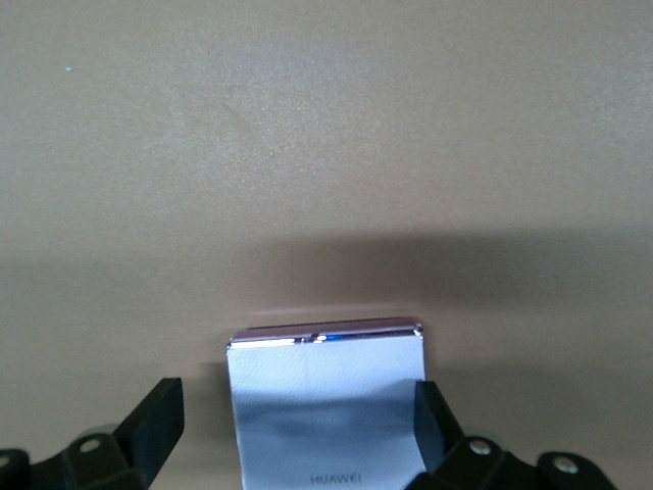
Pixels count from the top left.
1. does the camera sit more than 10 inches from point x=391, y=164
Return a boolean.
false
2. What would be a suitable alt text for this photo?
A pale, textured item marked HUAWEI with a shiny edge sits between two black gripper fingers.
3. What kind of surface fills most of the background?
A plain beige-grey surface
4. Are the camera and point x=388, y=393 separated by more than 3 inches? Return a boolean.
true
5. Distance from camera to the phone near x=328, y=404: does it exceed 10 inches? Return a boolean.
false
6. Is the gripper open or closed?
The gripper is open, with its two fingers spread well apart.
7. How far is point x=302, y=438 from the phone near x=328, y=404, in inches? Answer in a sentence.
In the real scene, point x=302, y=438 and the phone near x=328, y=404 are separated by 0.7 inches, point to point.
